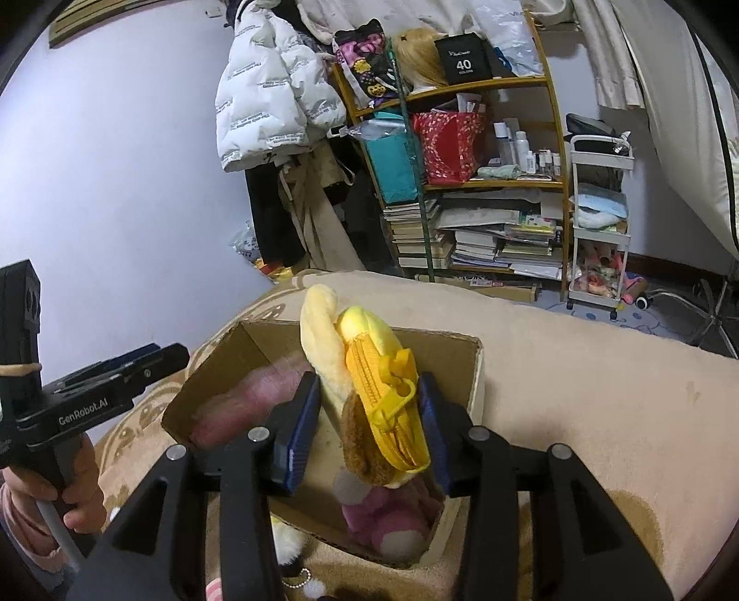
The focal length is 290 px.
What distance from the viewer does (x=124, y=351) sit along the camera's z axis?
0.904 metres

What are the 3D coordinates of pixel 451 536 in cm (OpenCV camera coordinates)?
(6.5, 17.9, 16.2)

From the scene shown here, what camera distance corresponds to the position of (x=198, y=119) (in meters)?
0.908

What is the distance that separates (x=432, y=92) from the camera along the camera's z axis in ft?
2.252

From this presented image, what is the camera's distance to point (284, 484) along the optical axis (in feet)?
0.205

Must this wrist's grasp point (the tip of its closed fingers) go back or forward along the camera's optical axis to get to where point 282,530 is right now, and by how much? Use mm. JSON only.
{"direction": "forward", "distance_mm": 39}

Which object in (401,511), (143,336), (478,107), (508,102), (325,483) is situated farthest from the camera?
(143,336)

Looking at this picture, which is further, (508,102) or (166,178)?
(166,178)

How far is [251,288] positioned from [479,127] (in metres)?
1.199

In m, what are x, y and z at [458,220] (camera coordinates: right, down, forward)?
(0.321, -0.307, 0.948)

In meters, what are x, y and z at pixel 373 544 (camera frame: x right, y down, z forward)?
(0.003, 0.115, 0.103)

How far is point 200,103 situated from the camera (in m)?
0.884

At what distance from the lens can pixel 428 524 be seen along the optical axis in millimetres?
108

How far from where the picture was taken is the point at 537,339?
29.3 centimetres

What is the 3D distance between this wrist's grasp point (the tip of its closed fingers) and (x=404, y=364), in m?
0.027

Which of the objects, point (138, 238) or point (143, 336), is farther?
point (143, 336)

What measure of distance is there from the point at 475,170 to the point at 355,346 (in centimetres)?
93.0

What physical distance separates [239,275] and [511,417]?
1.290m

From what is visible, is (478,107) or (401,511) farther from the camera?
(478,107)

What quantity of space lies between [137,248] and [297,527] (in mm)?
1261

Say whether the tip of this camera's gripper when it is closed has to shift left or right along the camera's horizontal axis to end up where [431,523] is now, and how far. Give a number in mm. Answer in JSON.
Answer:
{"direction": "right", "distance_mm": 30}

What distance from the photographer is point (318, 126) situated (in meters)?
0.820

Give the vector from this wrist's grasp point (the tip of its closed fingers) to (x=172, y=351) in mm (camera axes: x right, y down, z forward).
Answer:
(-135, -6, 31)

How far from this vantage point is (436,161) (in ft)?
2.724

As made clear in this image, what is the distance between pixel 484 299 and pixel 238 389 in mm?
342

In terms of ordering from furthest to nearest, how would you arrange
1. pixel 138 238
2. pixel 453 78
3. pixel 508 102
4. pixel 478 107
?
pixel 138 238 → pixel 508 102 → pixel 478 107 → pixel 453 78

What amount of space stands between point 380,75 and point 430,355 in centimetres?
97.2
